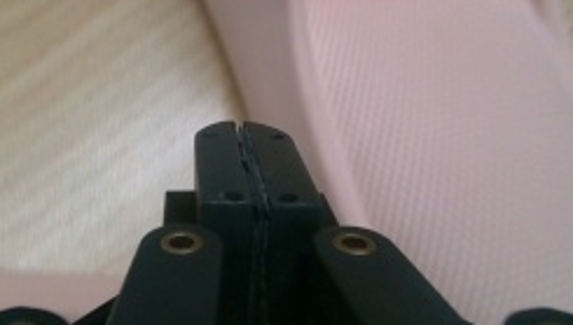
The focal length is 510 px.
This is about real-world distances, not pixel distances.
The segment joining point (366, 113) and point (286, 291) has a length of 0.060 meters.
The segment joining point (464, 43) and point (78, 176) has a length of 0.112 meters.
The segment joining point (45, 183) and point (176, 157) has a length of 0.037 meters.
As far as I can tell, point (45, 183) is 0.132 meters from the camera.
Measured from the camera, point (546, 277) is 0.128 meters away.
